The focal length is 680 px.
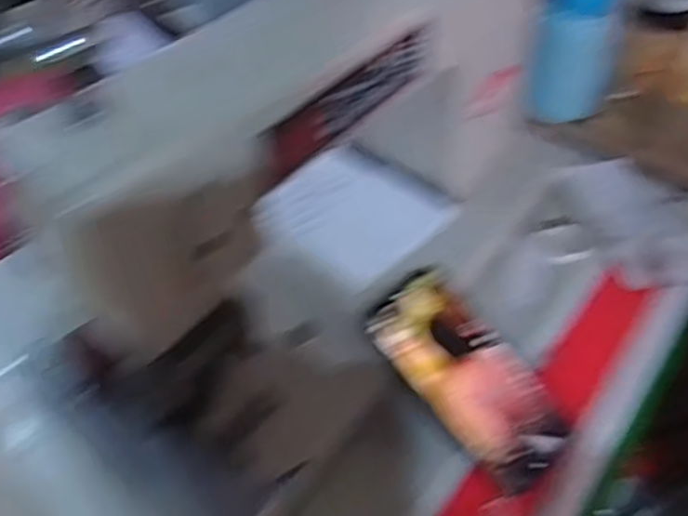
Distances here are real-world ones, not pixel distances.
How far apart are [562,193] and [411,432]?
0.29m

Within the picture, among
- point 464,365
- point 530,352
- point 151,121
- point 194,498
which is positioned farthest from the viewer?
point 530,352

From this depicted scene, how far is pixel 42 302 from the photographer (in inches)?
25.12

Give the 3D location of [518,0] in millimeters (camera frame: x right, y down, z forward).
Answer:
(158, -235, 606)

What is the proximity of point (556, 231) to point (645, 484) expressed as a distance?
0.76 m

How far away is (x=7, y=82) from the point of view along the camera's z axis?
1.43 metres

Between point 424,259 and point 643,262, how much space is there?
0.20 m

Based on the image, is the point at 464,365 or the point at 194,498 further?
the point at 464,365

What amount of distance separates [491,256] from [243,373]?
27.6 cm

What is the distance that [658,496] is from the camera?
119.2cm

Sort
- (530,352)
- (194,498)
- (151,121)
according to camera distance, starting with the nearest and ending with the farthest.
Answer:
(151,121) → (194,498) → (530,352)

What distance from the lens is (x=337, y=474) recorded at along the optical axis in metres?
0.51

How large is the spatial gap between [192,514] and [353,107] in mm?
294

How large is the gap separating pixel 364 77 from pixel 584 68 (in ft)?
1.18

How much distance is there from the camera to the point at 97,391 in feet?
1.65

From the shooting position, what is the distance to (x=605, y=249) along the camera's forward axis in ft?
2.10

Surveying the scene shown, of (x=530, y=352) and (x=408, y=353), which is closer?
(x=408, y=353)

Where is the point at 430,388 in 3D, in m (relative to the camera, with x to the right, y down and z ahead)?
(0.062, 0.094, 0.514)

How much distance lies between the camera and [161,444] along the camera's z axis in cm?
49.1

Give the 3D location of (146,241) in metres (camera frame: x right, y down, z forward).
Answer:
(-0.103, -0.009, 0.350)

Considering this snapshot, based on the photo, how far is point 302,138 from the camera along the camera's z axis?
0.40 metres

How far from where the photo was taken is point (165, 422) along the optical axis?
1.622 feet

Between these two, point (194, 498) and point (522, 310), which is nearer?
point (194, 498)
